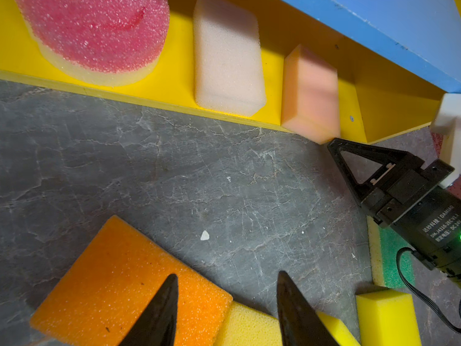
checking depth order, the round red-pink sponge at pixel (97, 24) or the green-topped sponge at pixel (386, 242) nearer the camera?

It looks like the round red-pink sponge is nearer.

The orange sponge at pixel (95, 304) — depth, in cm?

13.3 centimeters.

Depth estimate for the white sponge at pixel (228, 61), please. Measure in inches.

It's about 8.1 inches away.

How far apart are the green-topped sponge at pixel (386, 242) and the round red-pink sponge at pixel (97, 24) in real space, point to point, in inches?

Estimated: 15.7 inches.

